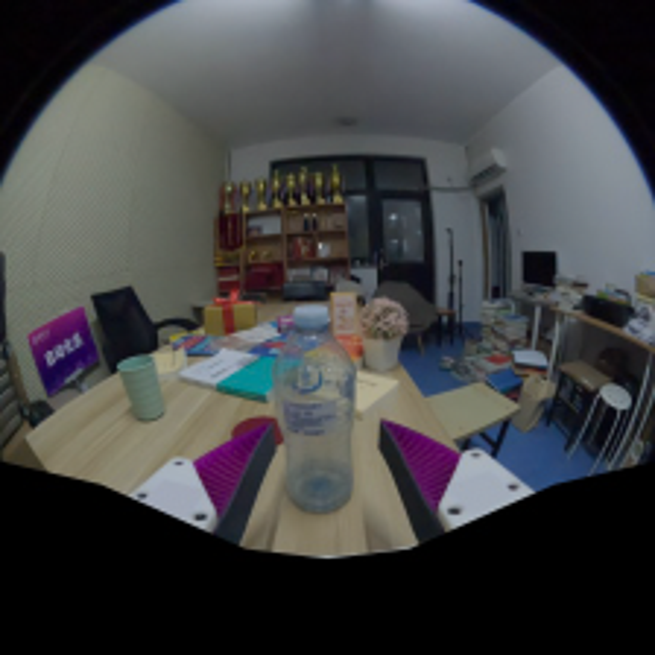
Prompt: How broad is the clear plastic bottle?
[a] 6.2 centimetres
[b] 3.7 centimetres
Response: [a] 6.2 centimetres

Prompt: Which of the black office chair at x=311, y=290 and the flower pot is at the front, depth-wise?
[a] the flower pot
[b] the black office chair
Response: [a] the flower pot

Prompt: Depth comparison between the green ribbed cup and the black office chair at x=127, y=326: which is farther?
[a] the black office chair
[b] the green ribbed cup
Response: [a] the black office chair

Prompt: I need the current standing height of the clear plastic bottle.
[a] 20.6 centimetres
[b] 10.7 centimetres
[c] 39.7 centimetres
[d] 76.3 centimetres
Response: [a] 20.6 centimetres

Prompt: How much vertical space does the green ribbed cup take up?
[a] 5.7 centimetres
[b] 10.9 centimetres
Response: [b] 10.9 centimetres

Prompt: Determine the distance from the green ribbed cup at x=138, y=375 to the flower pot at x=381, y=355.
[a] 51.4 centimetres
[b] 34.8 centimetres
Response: [a] 51.4 centimetres

